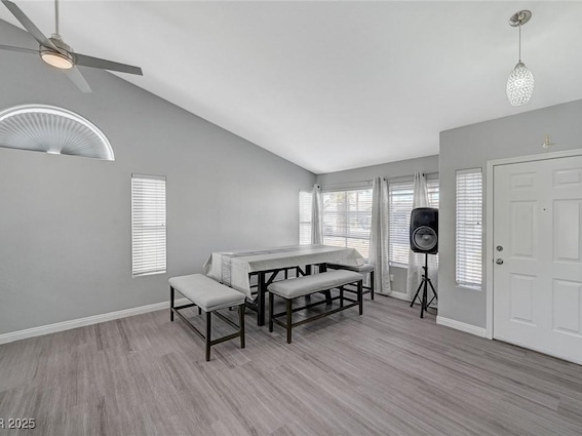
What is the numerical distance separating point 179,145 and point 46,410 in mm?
3355

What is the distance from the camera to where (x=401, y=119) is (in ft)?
10.2

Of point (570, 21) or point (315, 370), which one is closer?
point (570, 21)

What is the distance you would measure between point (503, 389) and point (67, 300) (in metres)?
4.72

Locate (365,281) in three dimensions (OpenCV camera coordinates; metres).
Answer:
(1.46, 1.23, 4.92)

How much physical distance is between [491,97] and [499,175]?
2.78 feet

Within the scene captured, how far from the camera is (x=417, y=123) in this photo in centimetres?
315

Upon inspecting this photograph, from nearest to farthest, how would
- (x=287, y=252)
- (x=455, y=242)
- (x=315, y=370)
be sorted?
(x=315, y=370)
(x=455, y=242)
(x=287, y=252)

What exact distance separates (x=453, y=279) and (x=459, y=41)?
2574 millimetres

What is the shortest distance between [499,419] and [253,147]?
4.82 meters

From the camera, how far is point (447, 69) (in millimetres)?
2211

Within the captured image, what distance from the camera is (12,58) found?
3.10 metres

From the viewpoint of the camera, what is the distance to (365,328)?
3226 millimetres

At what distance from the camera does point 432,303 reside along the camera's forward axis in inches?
152

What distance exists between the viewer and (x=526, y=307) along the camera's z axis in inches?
103

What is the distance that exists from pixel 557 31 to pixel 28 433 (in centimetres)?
446

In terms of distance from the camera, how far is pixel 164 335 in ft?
10.4

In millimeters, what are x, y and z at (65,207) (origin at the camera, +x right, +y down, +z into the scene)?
(-2771, -126, 3388)

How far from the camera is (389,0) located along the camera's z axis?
5.67 ft

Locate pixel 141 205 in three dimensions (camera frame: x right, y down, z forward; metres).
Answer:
(-2.15, -0.18, 3.91)

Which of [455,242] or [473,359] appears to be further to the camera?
[455,242]

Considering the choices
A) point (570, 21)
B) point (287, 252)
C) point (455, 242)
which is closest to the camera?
point (570, 21)

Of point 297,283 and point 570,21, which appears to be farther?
point 297,283
